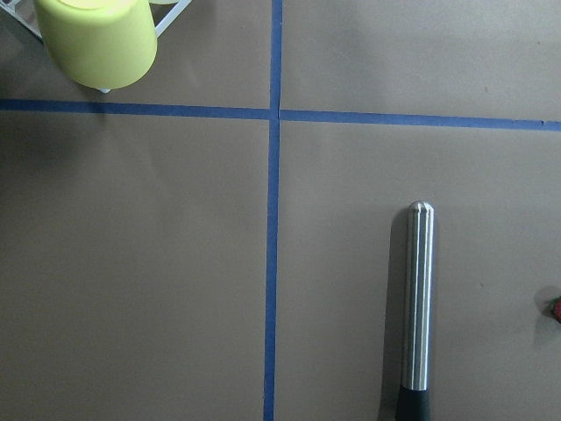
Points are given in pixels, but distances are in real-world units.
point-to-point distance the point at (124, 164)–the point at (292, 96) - 16.4 cm
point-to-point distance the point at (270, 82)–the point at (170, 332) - 24.8 cm
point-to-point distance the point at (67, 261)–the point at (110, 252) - 3.9 cm
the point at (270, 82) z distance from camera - 37.6 cm
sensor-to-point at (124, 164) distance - 36.7 cm
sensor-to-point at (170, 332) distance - 37.3 cm
